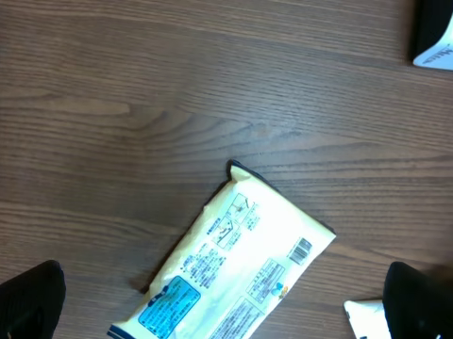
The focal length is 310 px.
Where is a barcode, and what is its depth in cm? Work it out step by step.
Position in the image: (300, 252)
Edges: (294, 262), (307, 241)
Apparent size = √((307 − 294)² + (262 − 241)²) = 25 px
Actual size ≈ 2.5 cm
Depth = focal length × actual size / apparent size = 310 × 2.5 / 25 = 31.0 cm
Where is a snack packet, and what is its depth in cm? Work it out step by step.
Position in the image: (252, 243)
Edges: (174, 248), (265, 316)
Apparent size = √((265 − 174)² + (316 − 248)²) = 114 px
Actual size ≈ 11.6 cm
Depth = focal length × actual size / apparent size = 310 × 11.6 / 114 = 31.5 cm
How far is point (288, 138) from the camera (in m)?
0.342
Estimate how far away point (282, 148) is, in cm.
34.2
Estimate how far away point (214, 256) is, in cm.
32.2
